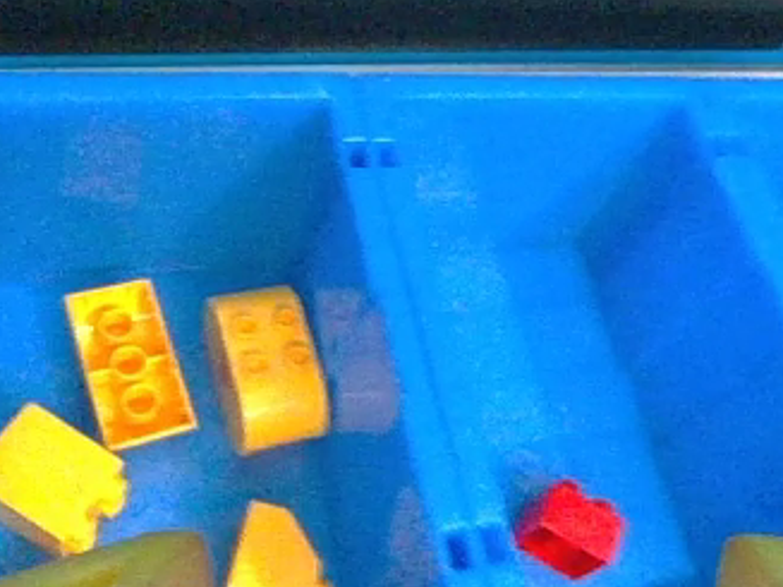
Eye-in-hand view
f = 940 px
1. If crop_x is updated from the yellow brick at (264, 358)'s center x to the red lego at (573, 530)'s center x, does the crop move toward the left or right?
Right
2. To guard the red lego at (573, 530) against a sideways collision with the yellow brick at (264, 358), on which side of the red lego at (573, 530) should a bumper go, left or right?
Left
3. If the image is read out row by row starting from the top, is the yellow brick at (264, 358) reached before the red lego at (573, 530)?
Yes
